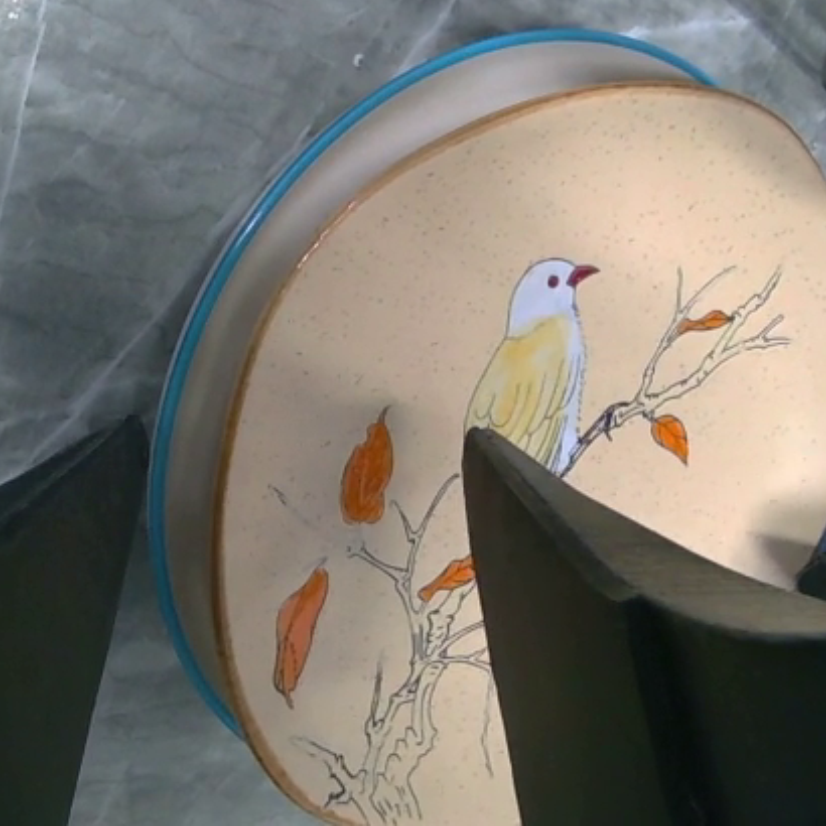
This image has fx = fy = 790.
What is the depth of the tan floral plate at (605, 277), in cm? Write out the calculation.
Actual size ≈ 18.8 cm
Edges: (230, 693), (819, 170)
Size in the image = √((819 − 230)² + (693 − 170)²) = 788 px
Depth = focal length × actual size ÷ size in the image = 790 × 18.8 ÷ 788 = 18.8 cm
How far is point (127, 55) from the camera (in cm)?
15.8
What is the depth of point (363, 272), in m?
0.150
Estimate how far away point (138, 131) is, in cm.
16.2
